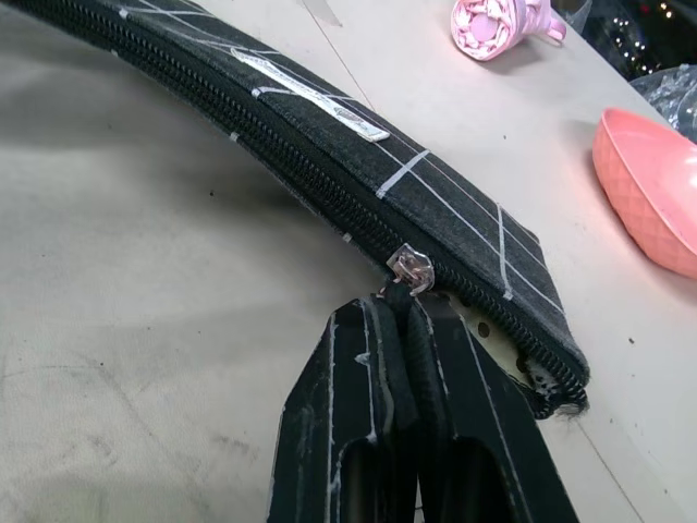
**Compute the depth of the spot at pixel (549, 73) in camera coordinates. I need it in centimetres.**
Roughly 37.1 cm.

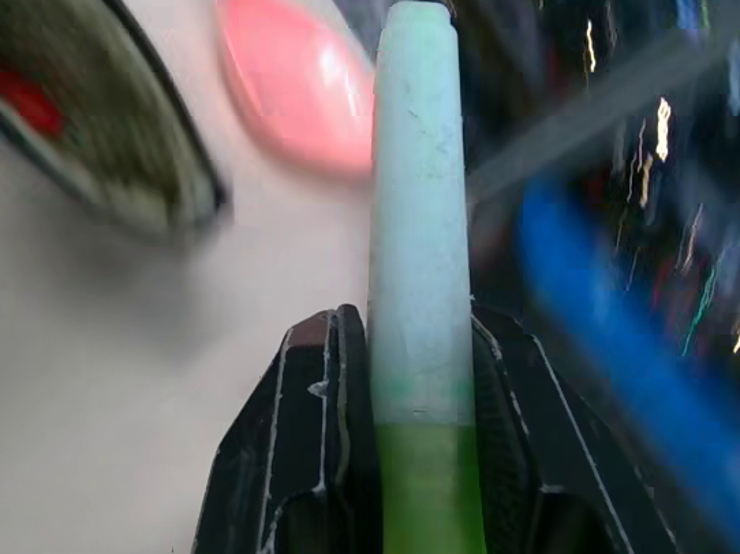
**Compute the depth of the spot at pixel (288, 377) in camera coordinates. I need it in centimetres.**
Roughly 7.1 cm.

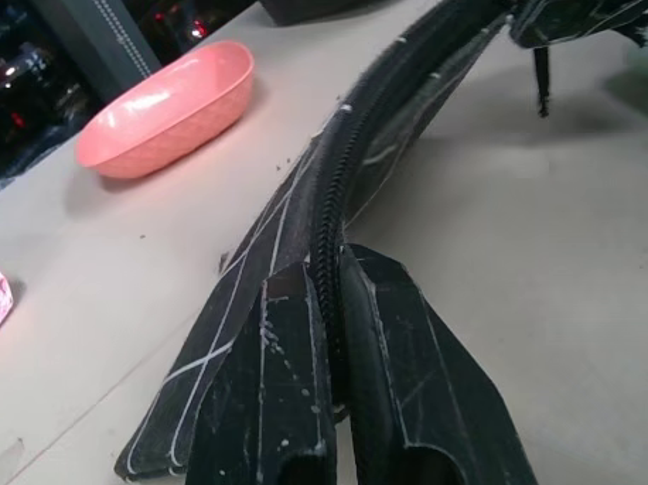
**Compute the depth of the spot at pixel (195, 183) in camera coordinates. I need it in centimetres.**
Roughly 34.2 cm.

